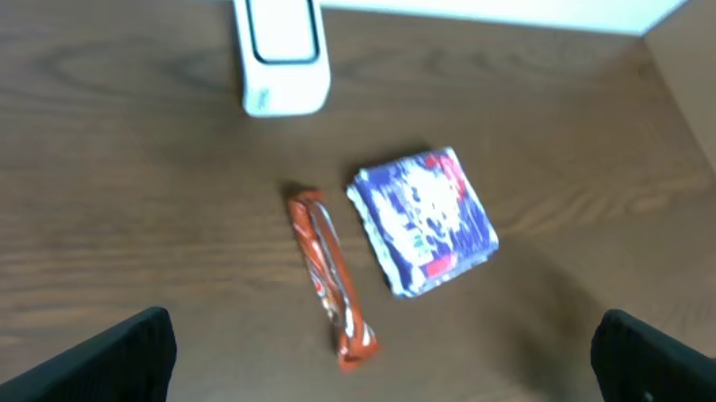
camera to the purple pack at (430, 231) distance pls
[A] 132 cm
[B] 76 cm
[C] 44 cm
[C] 44 cm
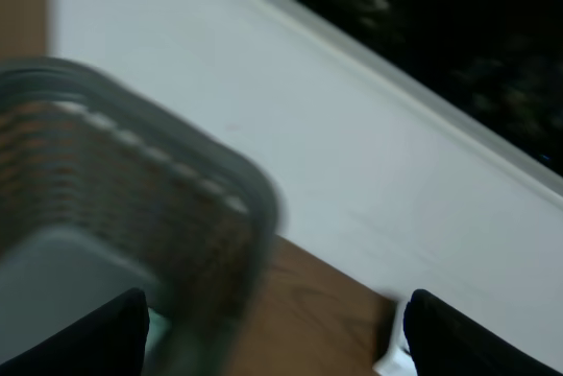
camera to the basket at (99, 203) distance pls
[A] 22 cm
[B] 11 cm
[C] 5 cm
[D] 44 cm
[D] 44 cm
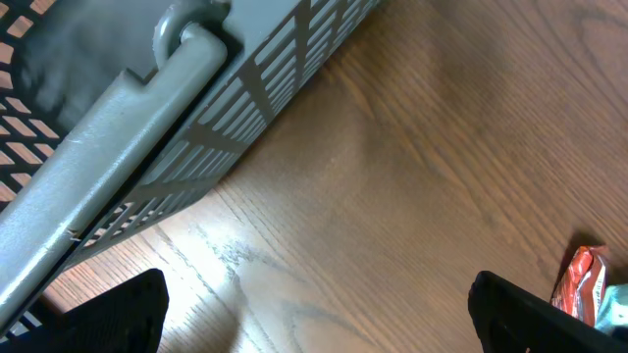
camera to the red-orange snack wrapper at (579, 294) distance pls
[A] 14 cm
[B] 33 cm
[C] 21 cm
[B] 33 cm
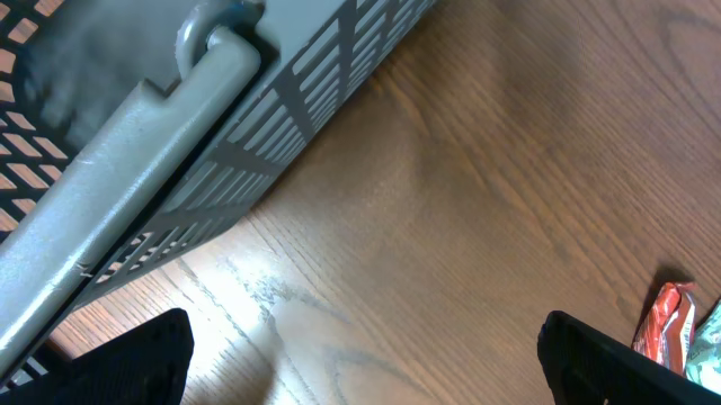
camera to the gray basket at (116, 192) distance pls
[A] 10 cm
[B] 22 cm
[A] 10 cm
